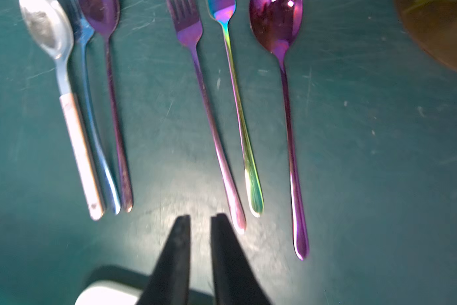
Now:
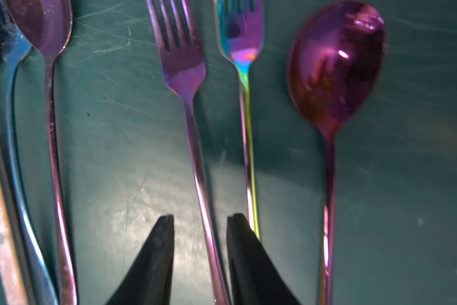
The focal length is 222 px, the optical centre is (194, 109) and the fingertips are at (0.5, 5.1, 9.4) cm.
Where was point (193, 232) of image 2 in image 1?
[206, 140]
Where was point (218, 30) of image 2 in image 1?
[207, 3]
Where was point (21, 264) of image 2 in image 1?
[94, 173]
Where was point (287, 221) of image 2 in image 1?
[263, 118]
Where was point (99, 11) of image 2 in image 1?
[135, 3]
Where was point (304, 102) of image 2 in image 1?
[262, 38]
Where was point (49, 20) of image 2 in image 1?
[105, 13]
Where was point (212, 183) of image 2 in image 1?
[214, 101]
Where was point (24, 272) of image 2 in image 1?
[96, 179]
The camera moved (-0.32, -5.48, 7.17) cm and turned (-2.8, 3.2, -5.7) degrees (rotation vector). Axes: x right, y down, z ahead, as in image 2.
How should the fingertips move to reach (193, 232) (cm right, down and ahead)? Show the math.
Same point in image 1: (206, 140)
Lens distortion: small
Without the rotation = (206, 140) rotated by (2.8, -3.2, 5.7) degrees = (191, 129)
Disparity in y = 129 - 232 = -103 px
Pixels from centre = 129 - 109 = 20 px
Depth = (focal length * move down - pixels from centre * move ahead) / disparity = (222 * (-5.48) - 20 * 7.17) / (-103) = (-1216.56 - 143.4) / (-103) = -1359.96 / (-103) = 13.2 cm
Right of the camera: about -0.1 cm
Down from the camera: about 6.8 cm
Offset = (right, down, depth) - fingertips = (-0.1, 6.8, 13.2) - (0.5, 5.1, 9.4) = (-0.6, 1.7, 3.8) cm
Between the fingers? no
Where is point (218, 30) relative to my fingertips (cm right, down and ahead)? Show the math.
Same point in image 1: (207, 3)
Lens distortion: small, but non-square pixels can throw off triangulation
Estimated depth: about 11.6 cm
Right of the camera: about 1.2 cm
Down from the camera: about -3.8 cm
Offset = (right, down, depth) - fingertips = (1.2, -3.8, 11.6) - (0.5, 5.1, 9.4) = (0.7, -8.9, 2.2) cm
Between the fingers? no
